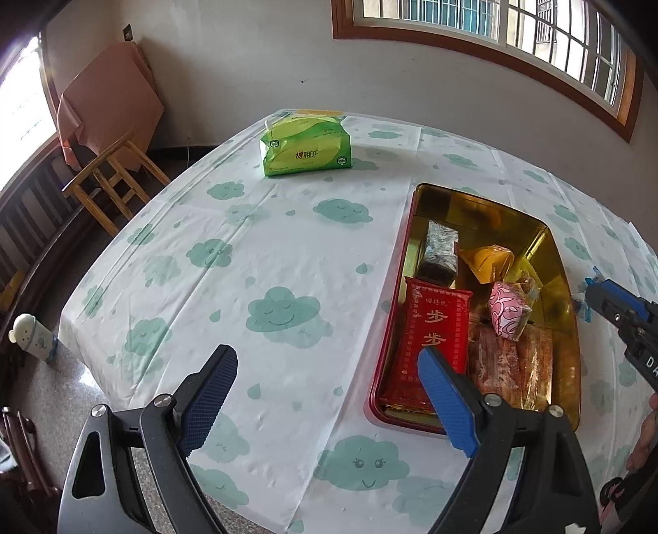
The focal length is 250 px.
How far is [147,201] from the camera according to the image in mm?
848

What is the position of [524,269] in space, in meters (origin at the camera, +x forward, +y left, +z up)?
(0.215, -0.215, 0.010)

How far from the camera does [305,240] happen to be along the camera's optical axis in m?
0.275

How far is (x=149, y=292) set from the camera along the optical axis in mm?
245

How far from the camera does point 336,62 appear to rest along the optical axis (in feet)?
2.930

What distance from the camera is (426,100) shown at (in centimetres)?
88.0

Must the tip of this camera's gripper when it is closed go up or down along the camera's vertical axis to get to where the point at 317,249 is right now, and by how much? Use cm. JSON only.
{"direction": "up", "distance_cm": 6.6}

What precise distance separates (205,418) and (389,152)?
1.468ft

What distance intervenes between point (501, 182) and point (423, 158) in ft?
0.491

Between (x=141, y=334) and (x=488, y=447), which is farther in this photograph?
(x=141, y=334)

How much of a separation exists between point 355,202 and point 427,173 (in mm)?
146

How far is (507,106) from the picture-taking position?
0.703 m

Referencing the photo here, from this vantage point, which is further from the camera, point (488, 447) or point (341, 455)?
point (341, 455)

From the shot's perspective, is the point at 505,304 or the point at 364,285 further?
the point at 364,285

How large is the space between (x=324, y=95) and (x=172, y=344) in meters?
1.330

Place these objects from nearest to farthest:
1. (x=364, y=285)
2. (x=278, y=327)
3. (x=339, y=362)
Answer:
(x=339, y=362) < (x=278, y=327) < (x=364, y=285)

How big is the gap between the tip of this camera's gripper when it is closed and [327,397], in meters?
0.074

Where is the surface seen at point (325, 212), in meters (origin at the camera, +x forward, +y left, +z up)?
(0.302, 0.002, 0.082)

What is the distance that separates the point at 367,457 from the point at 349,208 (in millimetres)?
266

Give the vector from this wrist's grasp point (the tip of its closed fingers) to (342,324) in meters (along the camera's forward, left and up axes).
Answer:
(0.085, -0.013, -0.004)

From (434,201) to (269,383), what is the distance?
251 mm

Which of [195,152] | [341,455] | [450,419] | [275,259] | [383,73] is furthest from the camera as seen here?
[195,152]

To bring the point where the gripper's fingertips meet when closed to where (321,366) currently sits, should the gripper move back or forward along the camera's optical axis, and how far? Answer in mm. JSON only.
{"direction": "forward", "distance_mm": 64}

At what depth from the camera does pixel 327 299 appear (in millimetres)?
231

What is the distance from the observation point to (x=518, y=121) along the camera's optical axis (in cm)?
72.3

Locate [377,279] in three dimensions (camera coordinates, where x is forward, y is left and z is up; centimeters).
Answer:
(24.0, -4.8, -0.1)

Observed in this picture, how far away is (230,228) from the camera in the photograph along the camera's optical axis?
0.296m
